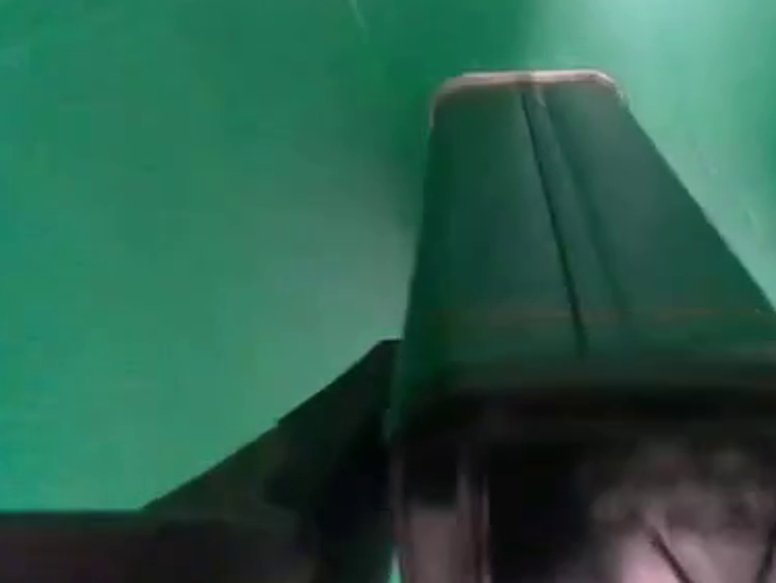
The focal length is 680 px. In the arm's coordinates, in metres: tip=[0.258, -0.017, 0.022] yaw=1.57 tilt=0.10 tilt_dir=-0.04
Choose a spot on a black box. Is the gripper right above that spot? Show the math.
Black box: pixel (561, 231)
Where the gripper would land: (519, 285)
Gap right in the image ≈ 0.000 m
Gap up in the image ≈ 0.035 m
Image right, in the arm's axes = (cos(yaw), sin(yaw)) = (cos(1.57), sin(1.57)) = (0.001, 1.000)
Image up, in the arm's axes = (-sin(yaw), cos(yaw)) = (-1.000, 0.001)
Move = gap right × image right + gap up × image up = 0.000 × (0.001, 1.000) + 0.035 × (-1.000, 0.001) = (-0.035, 0.000) m
New position = tip + move = (0.258, -0.017) + (-0.035, 0.000) = (0.223, -0.017) m
Distance to move = √((-0.035)² + 0.000²) = 0.035 m
Lined up (within 0.02 m)? 0.035 ≥ 0.02, so no
